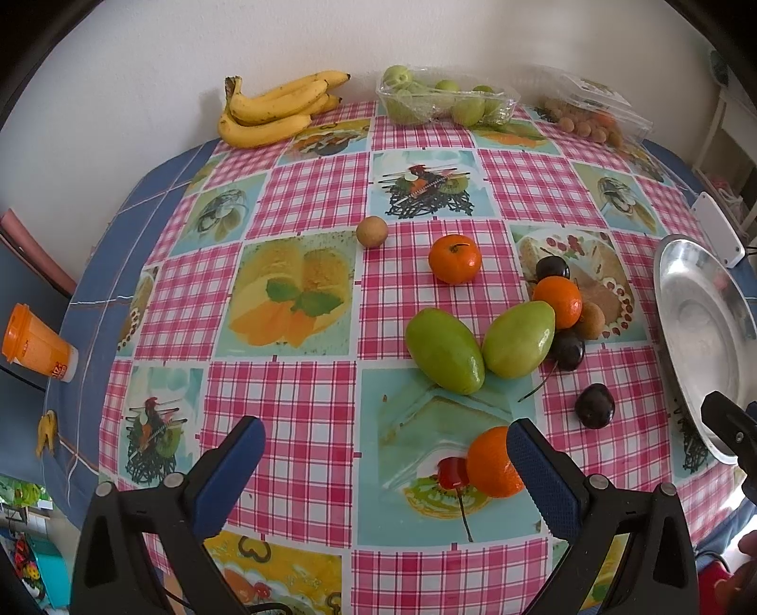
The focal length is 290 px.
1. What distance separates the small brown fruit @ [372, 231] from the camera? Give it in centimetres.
21.8
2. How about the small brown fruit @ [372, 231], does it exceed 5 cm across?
no
